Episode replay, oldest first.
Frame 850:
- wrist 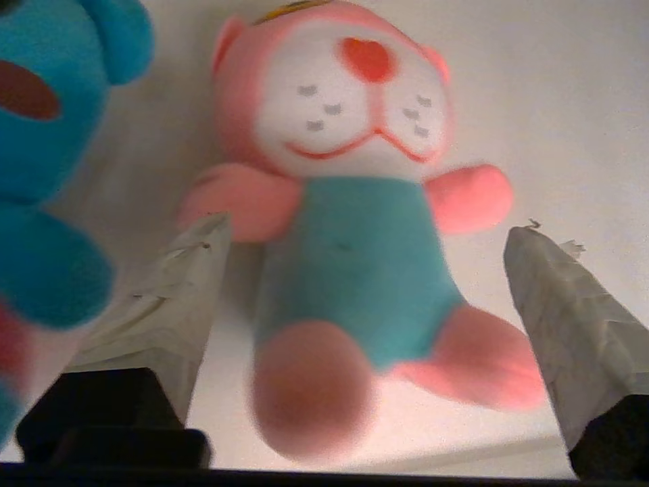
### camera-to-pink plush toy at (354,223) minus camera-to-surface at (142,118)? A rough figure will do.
approx. -47 mm

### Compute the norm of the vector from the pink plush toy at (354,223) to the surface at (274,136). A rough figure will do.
approx. 57 mm

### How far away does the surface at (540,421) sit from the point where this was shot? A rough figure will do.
approx. 297 mm

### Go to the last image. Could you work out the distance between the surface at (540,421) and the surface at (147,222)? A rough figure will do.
approx. 283 mm

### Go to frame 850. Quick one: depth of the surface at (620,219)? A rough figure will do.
approx. 382 mm

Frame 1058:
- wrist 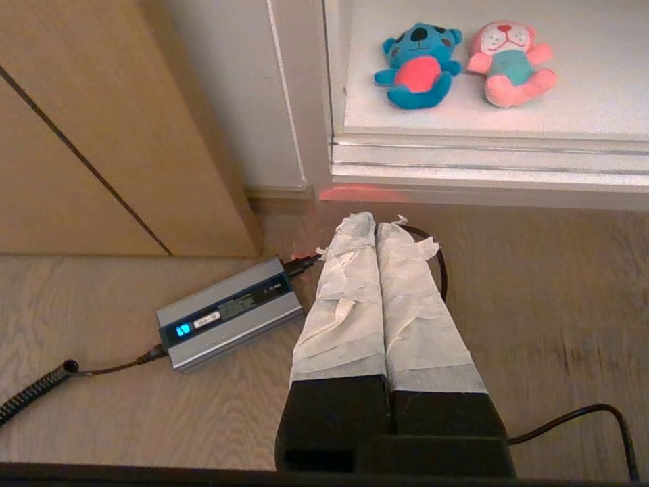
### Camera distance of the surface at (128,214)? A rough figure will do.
approx. 658 mm

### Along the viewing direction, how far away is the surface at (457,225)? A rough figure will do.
approx. 819 mm

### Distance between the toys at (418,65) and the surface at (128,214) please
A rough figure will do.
approx. 546 mm

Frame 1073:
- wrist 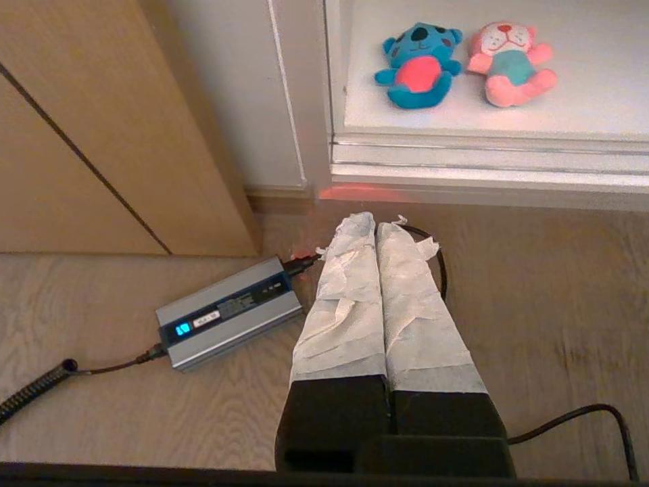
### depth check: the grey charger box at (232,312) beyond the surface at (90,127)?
yes

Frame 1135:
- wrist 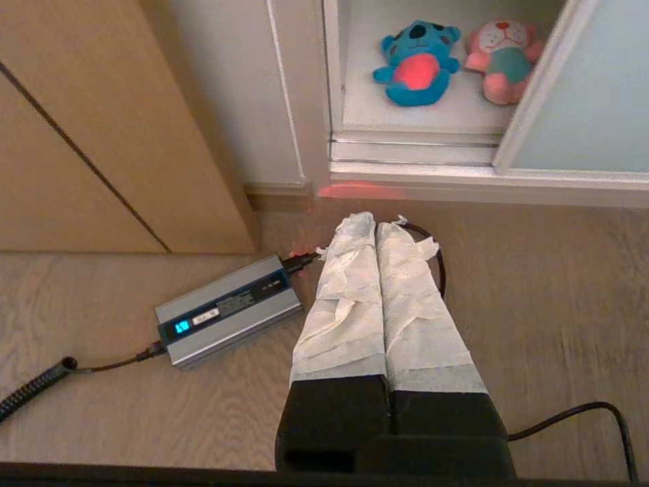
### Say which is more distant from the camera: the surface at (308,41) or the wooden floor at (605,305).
the wooden floor at (605,305)

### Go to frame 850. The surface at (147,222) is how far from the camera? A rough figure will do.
approx. 239 mm

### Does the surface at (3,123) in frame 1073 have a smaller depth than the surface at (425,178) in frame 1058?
yes

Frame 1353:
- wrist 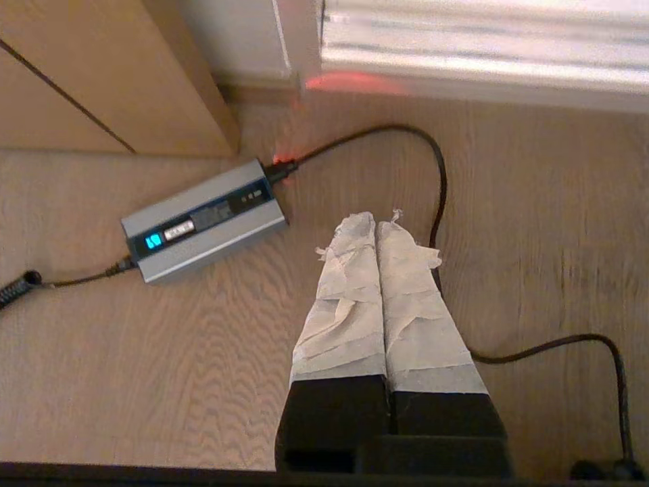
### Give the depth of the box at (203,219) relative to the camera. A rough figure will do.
approx. 645 mm

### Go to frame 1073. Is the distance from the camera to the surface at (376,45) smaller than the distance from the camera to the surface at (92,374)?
no

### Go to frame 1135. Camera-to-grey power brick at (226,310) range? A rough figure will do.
approx. 717 mm

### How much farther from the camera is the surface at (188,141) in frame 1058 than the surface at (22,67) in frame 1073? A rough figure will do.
88 mm

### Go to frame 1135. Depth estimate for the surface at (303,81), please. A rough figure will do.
approx. 592 mm

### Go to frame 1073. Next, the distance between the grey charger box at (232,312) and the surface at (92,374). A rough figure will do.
approx. 266 mm

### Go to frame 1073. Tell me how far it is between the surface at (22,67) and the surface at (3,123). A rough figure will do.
approx. 106 mm

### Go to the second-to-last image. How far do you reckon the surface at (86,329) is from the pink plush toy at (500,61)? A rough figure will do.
approx. 873 mm

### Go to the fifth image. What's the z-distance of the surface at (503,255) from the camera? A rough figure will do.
approx. 682 mm

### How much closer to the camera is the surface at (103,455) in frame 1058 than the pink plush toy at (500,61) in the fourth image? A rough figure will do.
107 mm

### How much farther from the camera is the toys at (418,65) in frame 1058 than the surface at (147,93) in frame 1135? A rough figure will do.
340 mm

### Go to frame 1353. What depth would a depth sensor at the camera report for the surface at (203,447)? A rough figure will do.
approx. 641 mm

